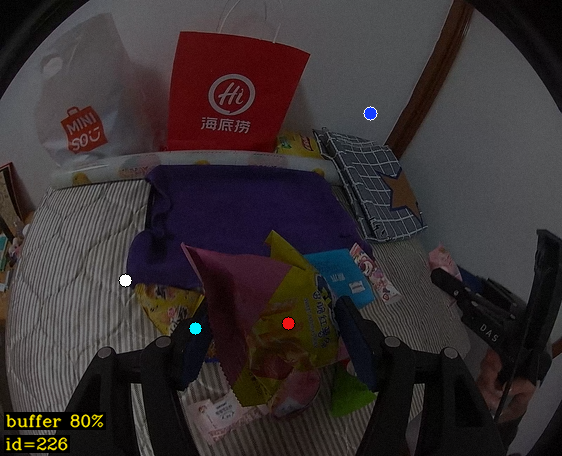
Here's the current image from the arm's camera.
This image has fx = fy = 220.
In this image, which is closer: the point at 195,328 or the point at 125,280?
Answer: The nearer one is the point at 195,328.
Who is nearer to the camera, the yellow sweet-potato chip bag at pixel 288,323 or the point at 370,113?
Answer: Going with the yellow sweet-potato chip bag at pixel 288,323.
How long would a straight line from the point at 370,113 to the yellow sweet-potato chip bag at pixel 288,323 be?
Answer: Close to 27.0 inches.
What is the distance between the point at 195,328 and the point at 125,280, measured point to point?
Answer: ~8.6 inches
